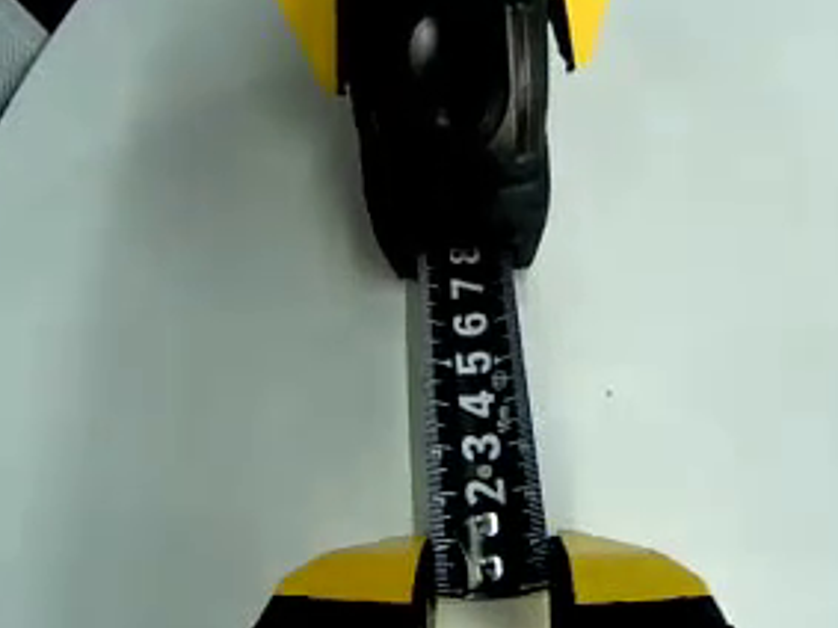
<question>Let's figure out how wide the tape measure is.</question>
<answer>Best guess: 0.9 in.</answer>
